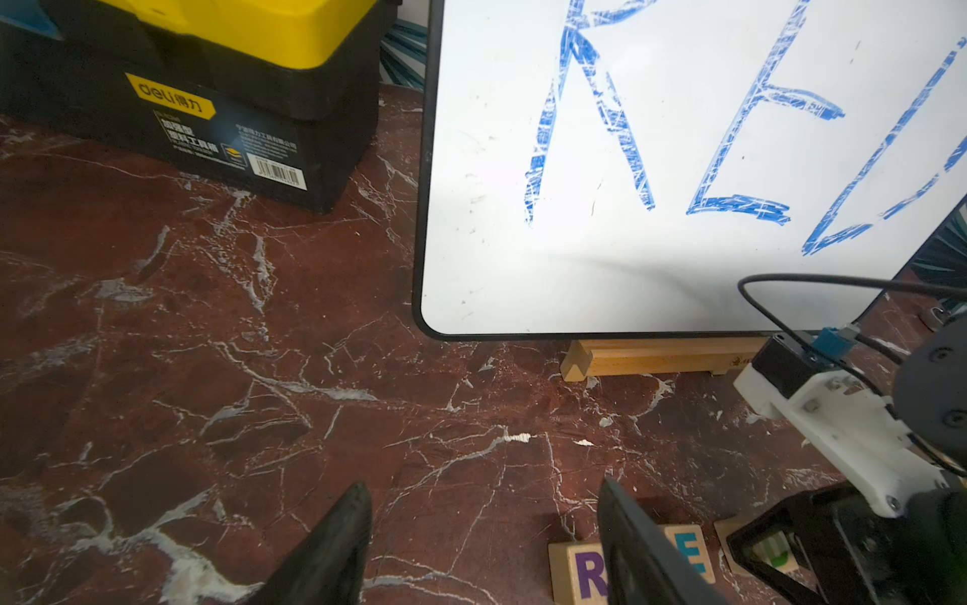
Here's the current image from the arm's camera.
> is the whiteboard near (663, 147) left of the jaws
Answer yes or no.
No
> What is the Euclidean distance from the gripper fingertips to the wooden stand near (656, 356)? Reply in plain English.
approx 0.196 metres
> What's the z-distance of the whiteboard near (663, 147) from the camera? Reply in plain English.
It's about 0.184 metres away.
